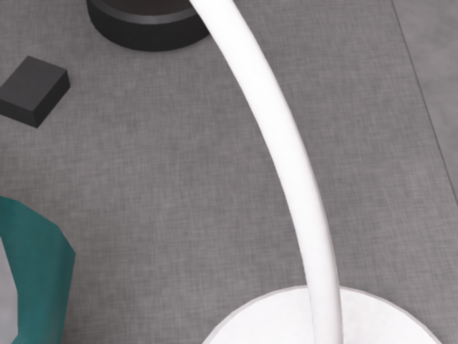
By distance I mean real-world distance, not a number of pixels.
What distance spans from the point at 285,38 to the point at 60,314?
1.157 feet

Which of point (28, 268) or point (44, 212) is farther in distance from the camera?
point (44, 212)

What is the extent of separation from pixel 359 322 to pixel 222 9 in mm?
235

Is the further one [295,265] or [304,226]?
[295,265]

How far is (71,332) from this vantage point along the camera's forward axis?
529mm

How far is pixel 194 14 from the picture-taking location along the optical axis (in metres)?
0.647

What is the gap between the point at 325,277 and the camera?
1.282ft

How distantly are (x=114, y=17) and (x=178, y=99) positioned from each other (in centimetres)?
7.4

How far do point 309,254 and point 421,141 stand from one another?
255 millimetres

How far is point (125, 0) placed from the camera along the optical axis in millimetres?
652

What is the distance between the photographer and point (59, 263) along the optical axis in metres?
0.386

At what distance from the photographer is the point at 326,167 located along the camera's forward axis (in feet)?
1.972

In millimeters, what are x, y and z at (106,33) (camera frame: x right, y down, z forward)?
(-89, -101, 667)

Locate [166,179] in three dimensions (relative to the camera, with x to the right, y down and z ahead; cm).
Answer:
(-4.1, 0.5, 59.7)

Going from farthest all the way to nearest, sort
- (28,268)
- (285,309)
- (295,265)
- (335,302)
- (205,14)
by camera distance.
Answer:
1. (295,265)
2. (285,309)
3. (335,302)
4. (28,268)
5. (205,14)

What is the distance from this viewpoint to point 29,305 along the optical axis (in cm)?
36.0

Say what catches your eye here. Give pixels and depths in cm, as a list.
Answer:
- block (33,91): 62.2 cm

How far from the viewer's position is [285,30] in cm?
68.1
